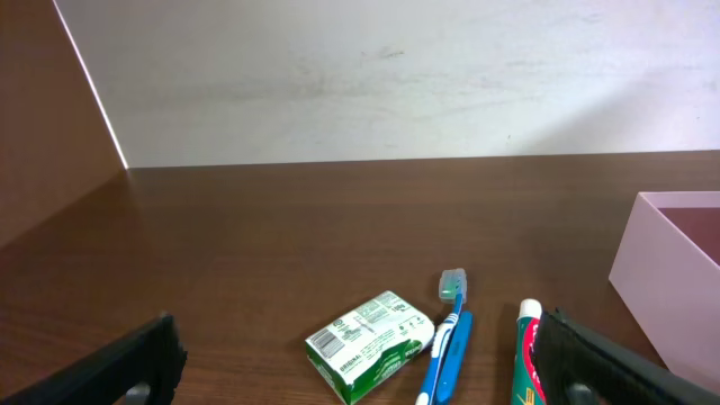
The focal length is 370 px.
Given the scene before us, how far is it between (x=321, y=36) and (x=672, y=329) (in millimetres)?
531

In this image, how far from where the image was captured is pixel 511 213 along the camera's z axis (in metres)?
0.453

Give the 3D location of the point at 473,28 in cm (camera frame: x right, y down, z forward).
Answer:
(15.9, -25.0, 51.9)

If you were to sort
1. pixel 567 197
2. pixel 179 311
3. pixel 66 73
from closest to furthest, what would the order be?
pixel 179 311 < pixel 567 197 < pixel 66 73

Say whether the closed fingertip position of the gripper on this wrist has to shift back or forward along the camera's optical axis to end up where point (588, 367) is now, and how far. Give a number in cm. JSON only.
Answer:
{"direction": "back", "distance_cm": 2.2}

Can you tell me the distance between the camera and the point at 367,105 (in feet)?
1.943

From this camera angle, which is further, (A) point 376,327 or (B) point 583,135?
(B) point 583,135

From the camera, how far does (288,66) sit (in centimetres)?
57.9

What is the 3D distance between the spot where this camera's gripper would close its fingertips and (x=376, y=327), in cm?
18.6

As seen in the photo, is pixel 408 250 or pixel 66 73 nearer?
pixel 408 250

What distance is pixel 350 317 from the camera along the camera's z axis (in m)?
0.284

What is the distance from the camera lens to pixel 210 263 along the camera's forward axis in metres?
0.416

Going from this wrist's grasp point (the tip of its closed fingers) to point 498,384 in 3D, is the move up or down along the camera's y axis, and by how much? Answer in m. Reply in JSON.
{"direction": "down", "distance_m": 0.096}

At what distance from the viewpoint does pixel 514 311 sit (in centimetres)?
31.6

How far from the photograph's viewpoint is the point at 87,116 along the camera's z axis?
2.081 feet

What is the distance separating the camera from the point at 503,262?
14.71 inches

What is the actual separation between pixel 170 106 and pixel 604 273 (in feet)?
2.241

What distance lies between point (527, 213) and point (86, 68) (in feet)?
2.448

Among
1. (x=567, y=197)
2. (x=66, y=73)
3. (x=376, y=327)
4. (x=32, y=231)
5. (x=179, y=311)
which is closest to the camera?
(x=376, y=327)

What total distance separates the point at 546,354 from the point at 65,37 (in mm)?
801

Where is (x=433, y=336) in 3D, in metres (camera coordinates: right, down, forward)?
(0.056, 0.104, 0.284)

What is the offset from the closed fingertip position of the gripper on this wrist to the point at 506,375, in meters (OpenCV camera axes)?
(0.107, 0.092, 0.169)

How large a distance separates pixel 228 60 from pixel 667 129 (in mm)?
693

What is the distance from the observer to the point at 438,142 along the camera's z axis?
0.608 m

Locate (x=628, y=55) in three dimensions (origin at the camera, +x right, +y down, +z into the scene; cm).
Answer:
(37.6, -20.8, 51.0)

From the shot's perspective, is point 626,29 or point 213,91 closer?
point 626,29

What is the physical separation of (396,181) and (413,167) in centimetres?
5.7
